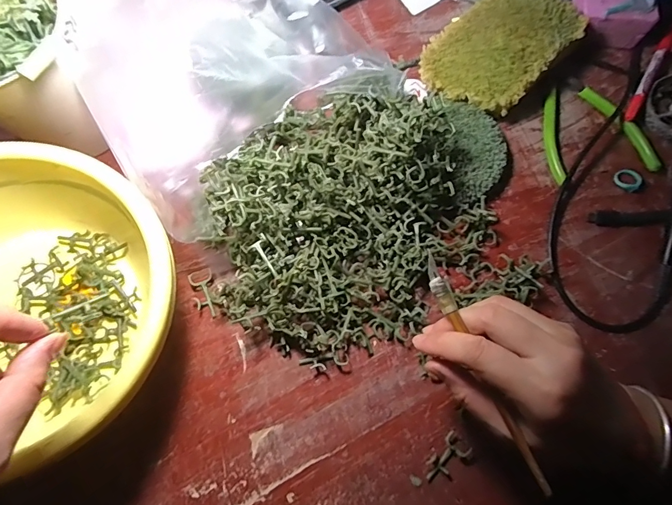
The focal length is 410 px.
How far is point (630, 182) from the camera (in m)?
0.39
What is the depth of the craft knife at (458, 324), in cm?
25.9
